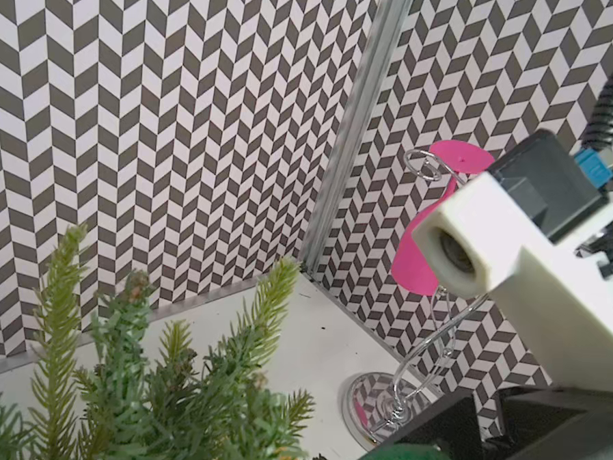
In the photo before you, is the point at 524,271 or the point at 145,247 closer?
the point at 524,271

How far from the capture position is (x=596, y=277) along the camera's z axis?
148mm

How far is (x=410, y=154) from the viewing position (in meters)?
0.725

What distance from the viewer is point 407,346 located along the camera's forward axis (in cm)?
80.0

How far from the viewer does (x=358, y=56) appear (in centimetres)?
71.9

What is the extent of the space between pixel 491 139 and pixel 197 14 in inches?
15.80

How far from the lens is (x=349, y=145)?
2.583 ft

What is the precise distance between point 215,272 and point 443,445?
0.588 metres

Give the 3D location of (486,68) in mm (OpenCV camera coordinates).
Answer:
(221, -185, 654)

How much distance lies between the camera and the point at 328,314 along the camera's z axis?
80.9 centimetres

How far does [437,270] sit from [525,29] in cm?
53.7

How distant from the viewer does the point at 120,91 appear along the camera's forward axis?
18.75 inches

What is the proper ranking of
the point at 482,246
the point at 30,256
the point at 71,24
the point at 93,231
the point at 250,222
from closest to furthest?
1. the point at 482,246
2. the point at 71,24
3. the point at 30,256
4. the point at 93,231
5. the point at 250,222

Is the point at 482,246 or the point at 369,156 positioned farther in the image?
the point at 369,156

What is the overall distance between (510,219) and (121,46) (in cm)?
42.5

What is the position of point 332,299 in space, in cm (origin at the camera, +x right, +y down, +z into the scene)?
(4.6, 12.6, 87.3)

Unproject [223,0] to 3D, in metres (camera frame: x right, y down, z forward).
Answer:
(-0.092, -0.226, 0.517)

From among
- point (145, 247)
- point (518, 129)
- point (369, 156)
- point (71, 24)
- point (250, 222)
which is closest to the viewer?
point (71, 24)

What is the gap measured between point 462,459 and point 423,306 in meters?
0.603

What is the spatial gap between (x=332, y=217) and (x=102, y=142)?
0.454m

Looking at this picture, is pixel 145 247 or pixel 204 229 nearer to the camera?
pixel 145 247

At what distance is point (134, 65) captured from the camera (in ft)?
1.559

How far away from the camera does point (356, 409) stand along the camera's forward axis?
0.624 meters
